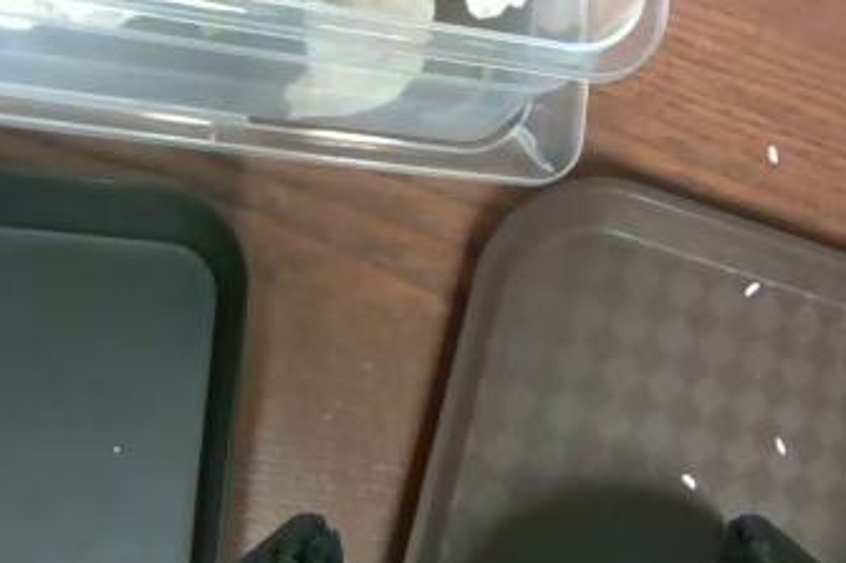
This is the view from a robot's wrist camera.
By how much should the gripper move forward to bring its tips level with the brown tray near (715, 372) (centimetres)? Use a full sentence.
Moving straight along its axis, the tool tip reaches the level of the brown tray near (715, 372) after 18.0 centimetres.
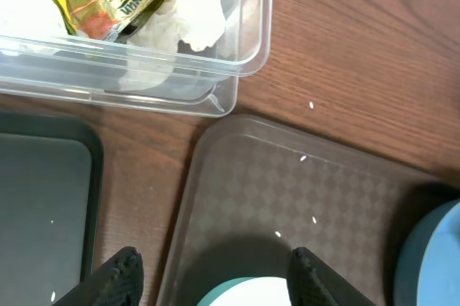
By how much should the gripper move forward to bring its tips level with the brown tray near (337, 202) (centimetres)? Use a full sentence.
Moving straight along its axis, the tool tip reaches the level of the brown tray near (337, 202) after 18.7 centimetres.
